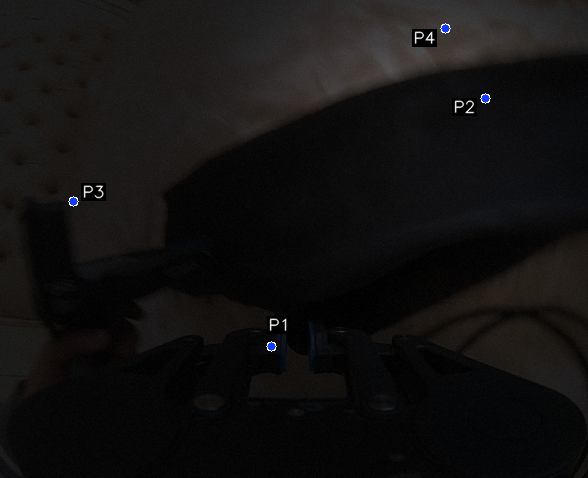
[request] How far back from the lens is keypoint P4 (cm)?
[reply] 18.9cm
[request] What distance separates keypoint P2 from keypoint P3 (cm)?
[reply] 82.3cm
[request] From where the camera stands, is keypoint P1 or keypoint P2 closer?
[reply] Keypoint P1
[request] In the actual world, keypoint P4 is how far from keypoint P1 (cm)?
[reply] 28.4cm
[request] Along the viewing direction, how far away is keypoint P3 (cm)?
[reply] 59.7cm
